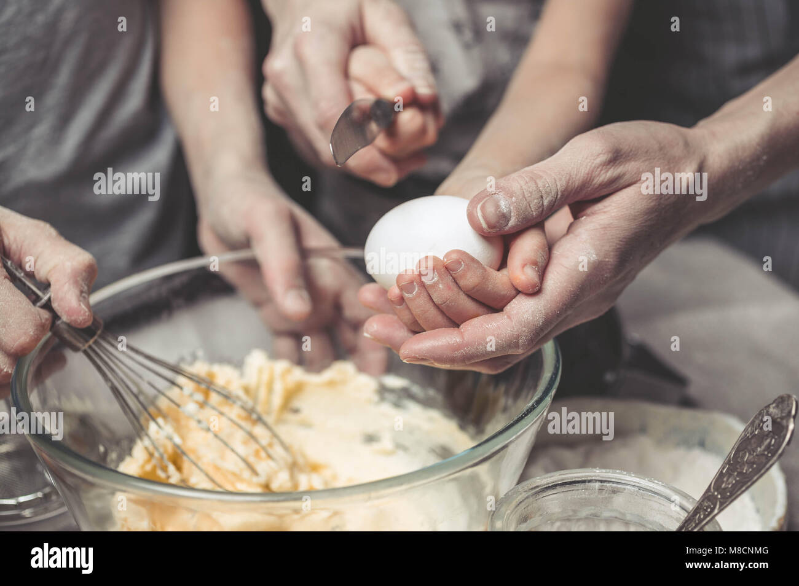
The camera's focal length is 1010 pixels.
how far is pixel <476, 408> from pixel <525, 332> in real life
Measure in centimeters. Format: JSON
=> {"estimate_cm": 10.8}
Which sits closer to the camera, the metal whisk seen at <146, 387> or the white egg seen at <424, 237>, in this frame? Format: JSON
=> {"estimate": "white egg"}
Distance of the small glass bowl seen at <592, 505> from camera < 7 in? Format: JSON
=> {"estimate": false}
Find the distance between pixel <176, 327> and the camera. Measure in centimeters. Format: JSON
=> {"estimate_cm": 50.9}
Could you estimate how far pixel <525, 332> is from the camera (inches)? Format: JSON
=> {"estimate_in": 15.0}
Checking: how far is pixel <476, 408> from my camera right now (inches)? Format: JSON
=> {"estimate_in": 18.9}
